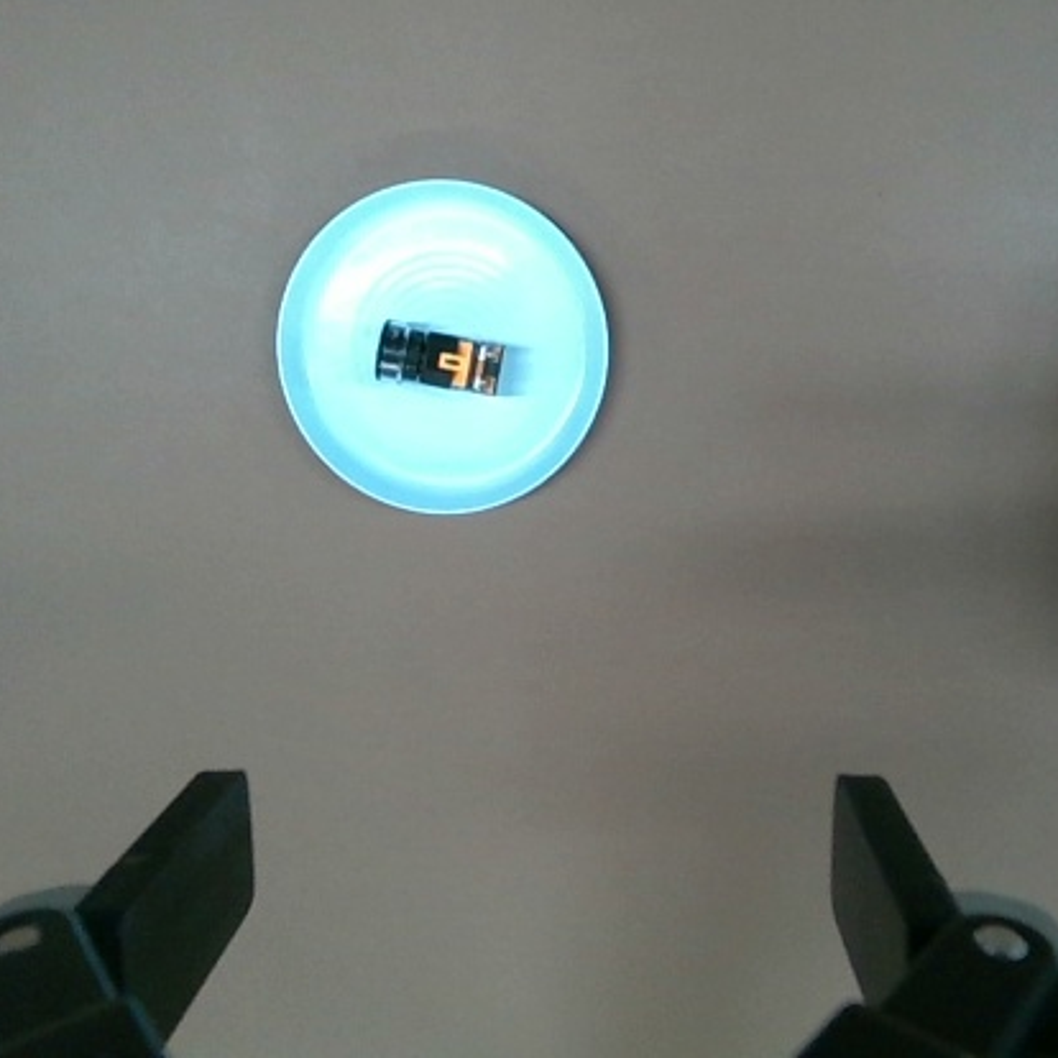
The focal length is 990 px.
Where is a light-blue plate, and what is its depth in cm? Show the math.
Location: (461, 259)
Edges: (442, 182), (442, 512)
Size in pixels = 512 − 182 = 330 px
Physical size ≈ 18.5 cm
Distance from the camera = focal length × physical size ÷ size in pixels = 990 × 18.5 ÷ 330 = 55.5 cm
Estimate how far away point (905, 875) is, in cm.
12.0
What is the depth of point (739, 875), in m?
0.610
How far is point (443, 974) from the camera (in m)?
0.622
